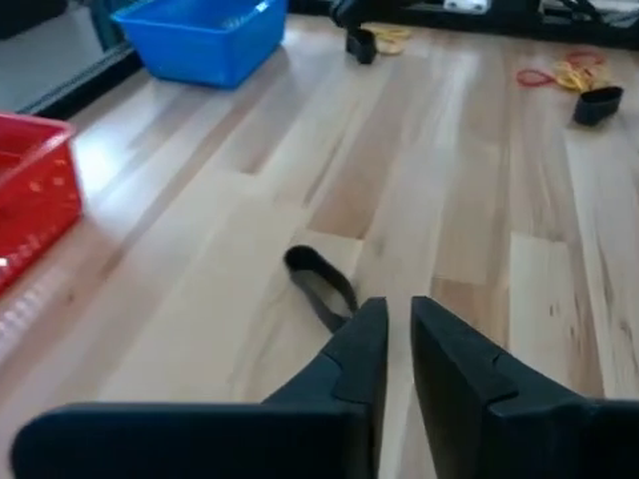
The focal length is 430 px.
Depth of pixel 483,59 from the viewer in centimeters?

44.7 cm.

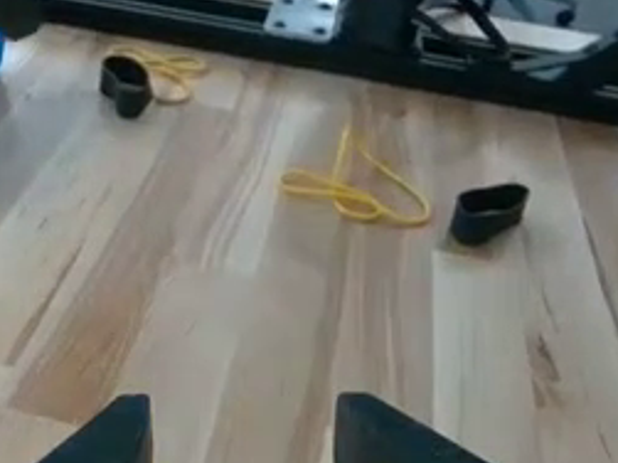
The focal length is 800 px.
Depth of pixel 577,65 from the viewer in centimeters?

59.9 cm.

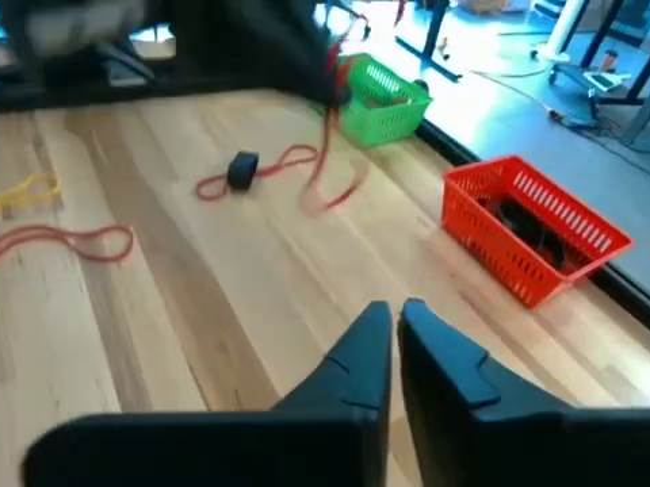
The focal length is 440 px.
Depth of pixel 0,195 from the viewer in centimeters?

39.2 cm.

